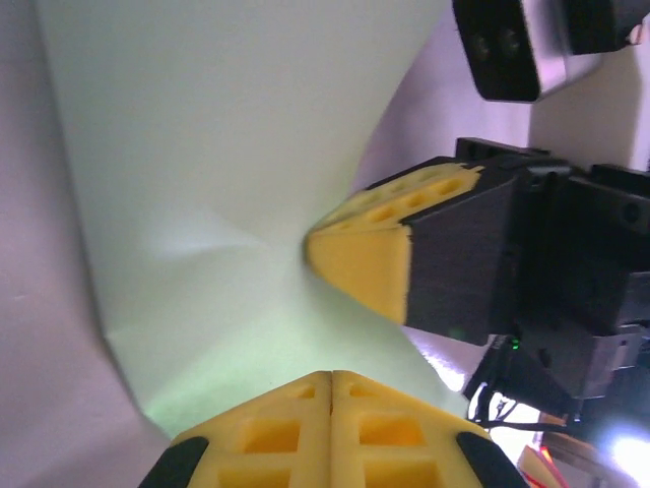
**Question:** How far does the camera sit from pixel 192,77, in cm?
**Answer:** That's 10.1 cm.

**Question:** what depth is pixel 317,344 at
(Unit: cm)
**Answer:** Maybe 16.3 cm.

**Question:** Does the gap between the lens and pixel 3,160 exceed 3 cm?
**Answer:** yes

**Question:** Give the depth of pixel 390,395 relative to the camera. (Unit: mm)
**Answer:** About 77 mm from the camera.

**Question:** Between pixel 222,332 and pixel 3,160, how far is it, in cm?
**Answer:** Estimated: 7.1 cm.

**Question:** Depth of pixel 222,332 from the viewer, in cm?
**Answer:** Roughly 12.3 cm.

